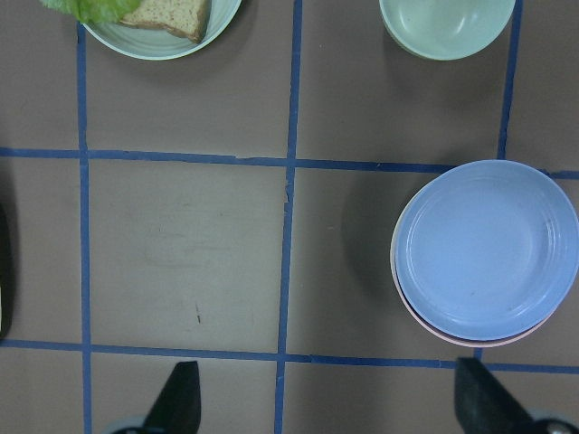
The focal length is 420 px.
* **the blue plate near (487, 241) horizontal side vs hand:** right
